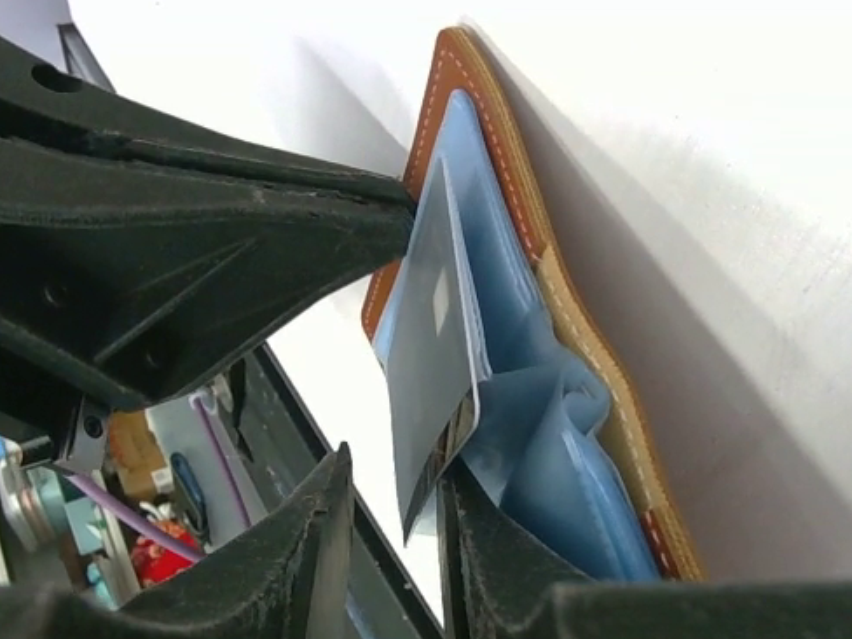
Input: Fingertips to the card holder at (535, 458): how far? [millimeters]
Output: 43mm in a straight line.
